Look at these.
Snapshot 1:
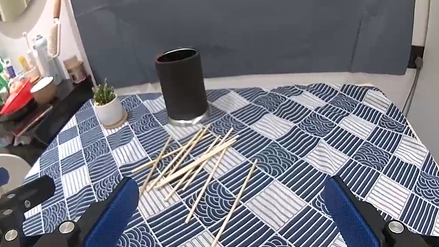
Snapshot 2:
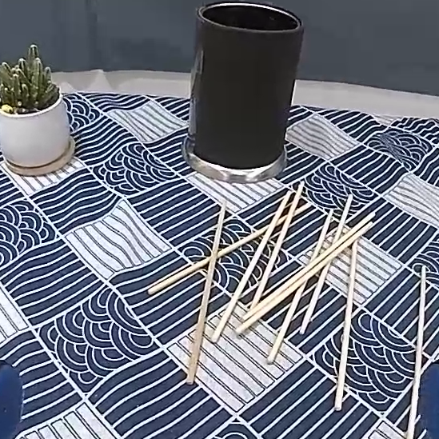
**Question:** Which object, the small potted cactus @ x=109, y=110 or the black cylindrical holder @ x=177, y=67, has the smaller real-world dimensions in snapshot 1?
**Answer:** the small potted cactus

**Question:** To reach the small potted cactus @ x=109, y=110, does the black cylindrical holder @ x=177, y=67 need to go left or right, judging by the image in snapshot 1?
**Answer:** left

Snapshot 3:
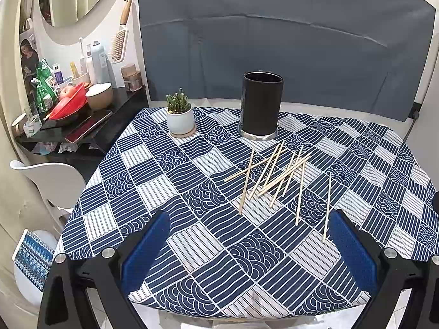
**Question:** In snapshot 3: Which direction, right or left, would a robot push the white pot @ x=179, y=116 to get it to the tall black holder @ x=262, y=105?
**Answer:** right

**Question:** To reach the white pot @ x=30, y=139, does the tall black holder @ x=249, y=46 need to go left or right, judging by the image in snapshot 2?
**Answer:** left

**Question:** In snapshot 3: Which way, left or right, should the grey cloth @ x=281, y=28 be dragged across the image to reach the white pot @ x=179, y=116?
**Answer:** left

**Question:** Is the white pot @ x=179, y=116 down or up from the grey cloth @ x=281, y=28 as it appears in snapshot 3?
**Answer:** down

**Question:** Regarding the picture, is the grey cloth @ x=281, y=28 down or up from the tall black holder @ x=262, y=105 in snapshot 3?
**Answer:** up

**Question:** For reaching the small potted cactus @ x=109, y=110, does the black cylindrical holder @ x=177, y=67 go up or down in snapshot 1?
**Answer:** down

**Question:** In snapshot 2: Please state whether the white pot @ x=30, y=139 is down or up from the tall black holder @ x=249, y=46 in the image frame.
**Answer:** down

